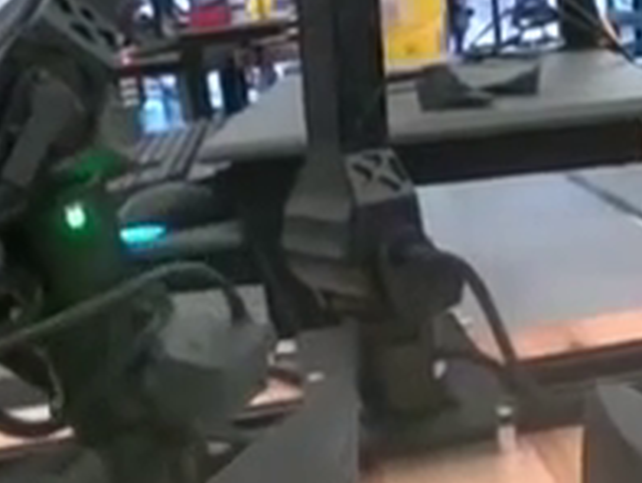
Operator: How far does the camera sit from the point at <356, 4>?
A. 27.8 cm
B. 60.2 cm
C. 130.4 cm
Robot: B
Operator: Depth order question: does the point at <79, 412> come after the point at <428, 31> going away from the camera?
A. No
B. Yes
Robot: A
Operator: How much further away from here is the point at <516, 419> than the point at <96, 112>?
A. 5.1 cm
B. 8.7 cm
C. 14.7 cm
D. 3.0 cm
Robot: C
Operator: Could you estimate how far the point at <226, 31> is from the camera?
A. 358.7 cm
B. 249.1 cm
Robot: A
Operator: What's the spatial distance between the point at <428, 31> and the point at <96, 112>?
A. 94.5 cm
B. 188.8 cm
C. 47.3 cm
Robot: A
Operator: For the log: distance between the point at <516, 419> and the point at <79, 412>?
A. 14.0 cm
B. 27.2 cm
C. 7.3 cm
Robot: B
